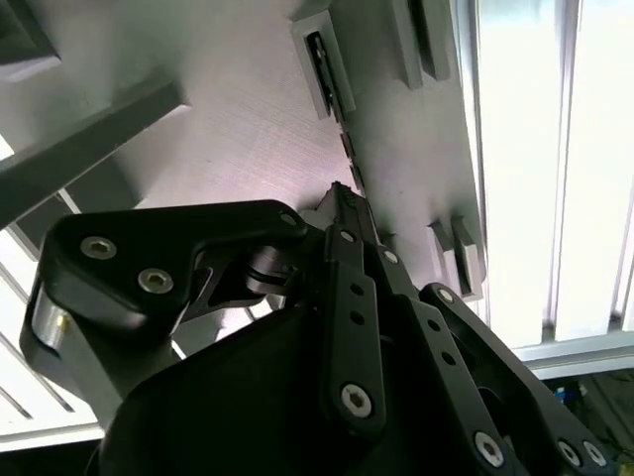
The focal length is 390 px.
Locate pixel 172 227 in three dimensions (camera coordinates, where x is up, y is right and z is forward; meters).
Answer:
(0.002, -0.033, 0.092)

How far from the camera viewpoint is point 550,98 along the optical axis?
171mm

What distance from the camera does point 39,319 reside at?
7.8 centimetres

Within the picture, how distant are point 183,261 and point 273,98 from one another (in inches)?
4.24

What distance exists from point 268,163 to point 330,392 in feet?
0.45

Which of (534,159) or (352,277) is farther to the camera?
(534,159)

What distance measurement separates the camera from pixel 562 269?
21.9 cm

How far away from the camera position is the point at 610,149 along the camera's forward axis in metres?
0.18

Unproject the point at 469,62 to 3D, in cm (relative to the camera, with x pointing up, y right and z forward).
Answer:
(7.2, 6.5, 16.4)

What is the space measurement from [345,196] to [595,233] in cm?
14.8

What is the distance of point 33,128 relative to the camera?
18.0 centimetres

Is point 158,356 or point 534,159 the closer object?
point 158,356

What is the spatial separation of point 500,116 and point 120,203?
7.06 inches

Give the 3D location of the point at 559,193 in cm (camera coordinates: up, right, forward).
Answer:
(2.1, 12.2, 19.5)

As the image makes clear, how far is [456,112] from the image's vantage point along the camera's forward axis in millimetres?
171

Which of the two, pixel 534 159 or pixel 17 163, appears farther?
pixel 534 159

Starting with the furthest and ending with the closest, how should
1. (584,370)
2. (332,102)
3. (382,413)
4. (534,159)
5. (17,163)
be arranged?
(584,370)
(534,159)
(332,102)
(17,163)
(382,413)

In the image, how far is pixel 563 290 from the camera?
0.23 m

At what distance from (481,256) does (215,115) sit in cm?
15.4

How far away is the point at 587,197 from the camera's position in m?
0.20

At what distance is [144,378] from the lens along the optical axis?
70 millimetres

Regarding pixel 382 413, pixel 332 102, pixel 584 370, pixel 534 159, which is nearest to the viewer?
pixel 382 413

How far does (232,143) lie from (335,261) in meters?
0.10
